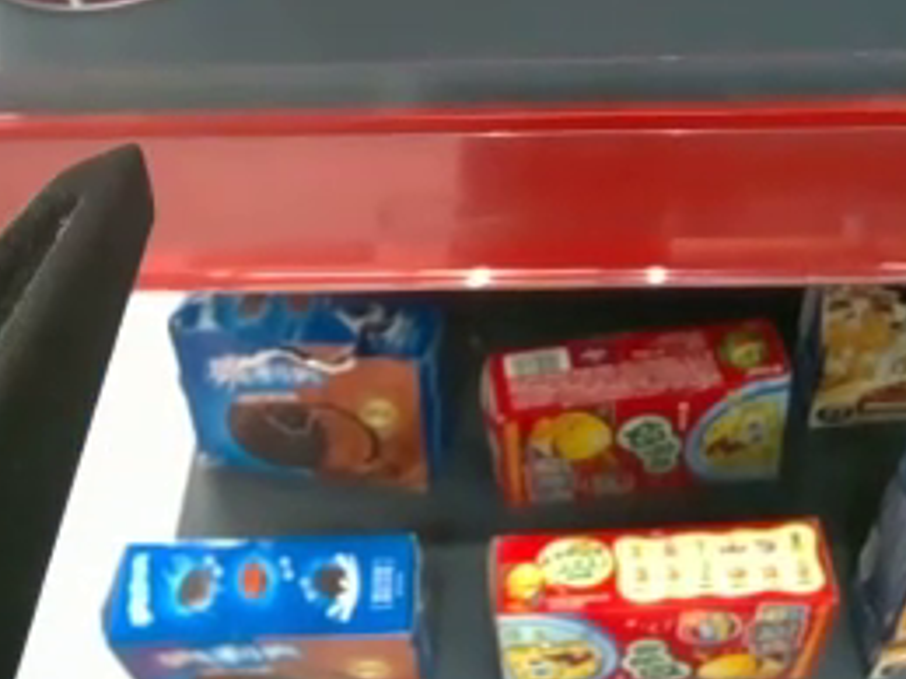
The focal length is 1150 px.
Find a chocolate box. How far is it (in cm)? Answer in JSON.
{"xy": [260, 628], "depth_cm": 46.4}
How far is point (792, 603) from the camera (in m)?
0.47
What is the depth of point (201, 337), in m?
0.55
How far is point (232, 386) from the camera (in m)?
0.56
